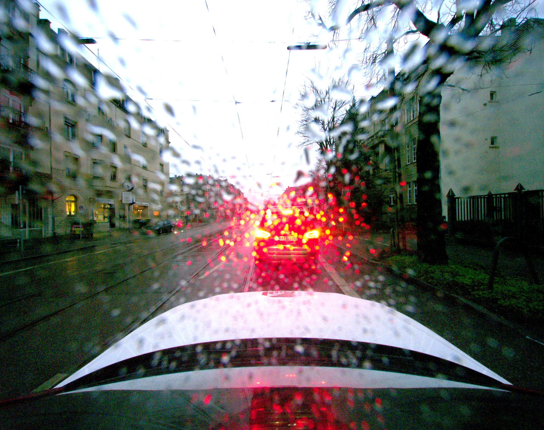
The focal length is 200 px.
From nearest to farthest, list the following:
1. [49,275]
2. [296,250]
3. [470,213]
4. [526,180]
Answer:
1. [296,250]
2. [49,275]
3. [470,213]
4. [526,180]

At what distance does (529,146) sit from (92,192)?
38390 millimetres

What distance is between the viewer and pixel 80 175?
19576 mm

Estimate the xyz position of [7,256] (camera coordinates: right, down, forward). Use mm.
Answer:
(-12419, 1929, 9425)

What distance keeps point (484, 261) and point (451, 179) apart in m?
15.0

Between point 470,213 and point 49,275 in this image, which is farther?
point 470,213

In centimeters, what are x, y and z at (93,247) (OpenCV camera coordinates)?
(-1097, 198, 1224)

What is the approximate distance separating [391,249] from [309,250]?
170 inches

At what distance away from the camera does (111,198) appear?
917 inches

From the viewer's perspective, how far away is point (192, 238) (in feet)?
47.6

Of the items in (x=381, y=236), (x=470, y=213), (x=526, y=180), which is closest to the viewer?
(x=470, y=213)

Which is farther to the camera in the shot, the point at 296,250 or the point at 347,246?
the point at 347,246

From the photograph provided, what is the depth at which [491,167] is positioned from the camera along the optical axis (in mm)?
17372

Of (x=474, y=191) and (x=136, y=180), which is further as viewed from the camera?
(x=136, y=180)

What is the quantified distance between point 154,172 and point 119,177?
10255 mm

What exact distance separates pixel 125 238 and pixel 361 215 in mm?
19735

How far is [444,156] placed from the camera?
17125 mm

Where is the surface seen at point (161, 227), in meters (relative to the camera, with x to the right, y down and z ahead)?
(-11.82, 1.43, 21.05)

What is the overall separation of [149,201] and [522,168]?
41.8 metres

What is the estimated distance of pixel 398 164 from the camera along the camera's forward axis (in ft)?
21.9

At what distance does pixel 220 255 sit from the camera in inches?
308

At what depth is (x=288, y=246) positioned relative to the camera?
5.24 meters

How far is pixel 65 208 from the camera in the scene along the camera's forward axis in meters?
18.0
